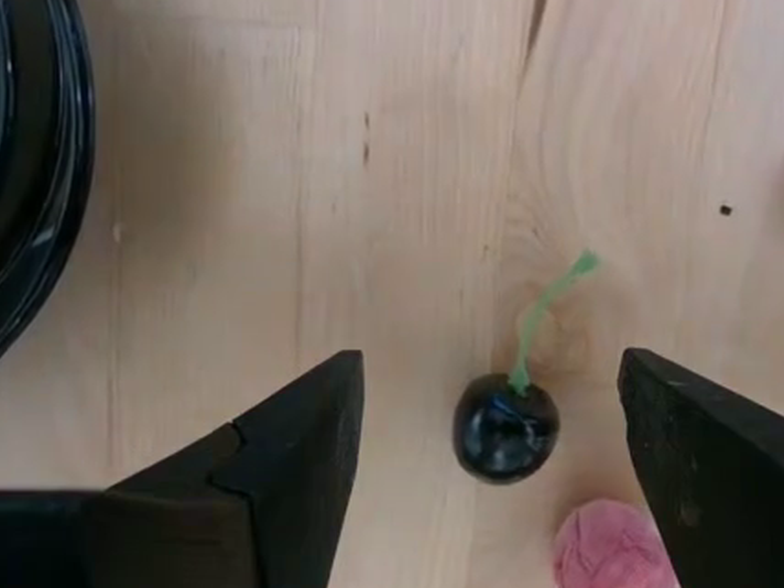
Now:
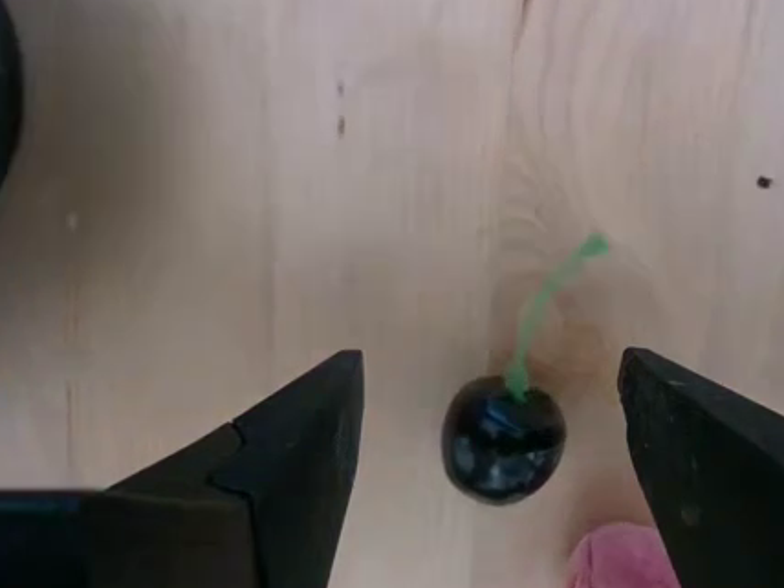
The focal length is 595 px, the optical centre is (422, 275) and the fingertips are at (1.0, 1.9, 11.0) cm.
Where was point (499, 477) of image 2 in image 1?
[502, 460]
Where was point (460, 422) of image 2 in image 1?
[469, 413]
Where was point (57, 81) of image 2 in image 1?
[108, 105]
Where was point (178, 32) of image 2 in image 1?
[218, 64]
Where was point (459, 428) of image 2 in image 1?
[468, 419]
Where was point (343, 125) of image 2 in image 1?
[368, 151]
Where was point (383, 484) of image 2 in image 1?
[392, 467]
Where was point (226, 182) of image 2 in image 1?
[261, 198]
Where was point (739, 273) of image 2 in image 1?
[705, 286]
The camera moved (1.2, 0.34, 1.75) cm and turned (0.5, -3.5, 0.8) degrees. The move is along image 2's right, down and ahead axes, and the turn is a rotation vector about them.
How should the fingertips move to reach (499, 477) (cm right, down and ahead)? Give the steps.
Match in image 1: (502, 460)
Lens distortion: small
With the camera's turn undone = (502, 460) rotated by (-0.5, 3.5, -0.8) degrees = (542, 466)
Shift in x = 542 − 499 = 43 px
Pixels from centre = 542 − 422 = 120 px
Depth = (focal length × move right − pixels from centre × move ahead) ÷ shift = (595 × 1.2 − 120 × 1.75) ÷ 43 = (714 − 210) ÷ 43 = 504 ÷ 43 = 11.7 cm
Right of the camera = (x − centre x) × depth ÷ focal length = (499 − 422) × 11.7 ÷ 595 = 1.5 cm
Down from the camera = (y − centre y) × depth ÷ focal length = (477 − 275) × 11.7 ÷ 595 = 4.0 cm
Offset = (right, down, depth) − fingertips = (1.5, 4.0, 11.7) − (1.0, 1.9, 11.0) = (0.5, 2.1, 0.7) cm
Between the fingers? no
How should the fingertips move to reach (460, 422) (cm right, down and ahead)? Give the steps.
Match in image 1: (469, 413)
Lens distortion: small
With the camera's turn undone = (469, 413) rotated by (-0.5, 3.5, -0.8) degrees = (508, 419)
Shift in x = 508 − 460 = 48 px
Pixels from centre = 508 − 422 = 86 px
Depth = (focal length × move right − pixels from centre × move ahead) ÷ shift = (595 × 1.2 − 86 × 1.75) ÷ 48 = (714 − 150.5) ÷ 48 = 563.5 ÷ 48 = 11.7 cm
Right of the camera = (x − centre x) × depth ÷ focal length = (460 − 422) × 11.7 ÷ 595 = 0.7 cm
Down from the camera = (y − centre y) × depth ÷ focal length = (422 − 275) × 11.7 ÷ 595 = 2.9 cm
Offset = (right, down, depth) − fingertips = (0.7, 2.9, 11.7) − (1.0, 1.9, 11.0) = (-0.3, 1.0, 0.7) cm
Between the fingers? maybe
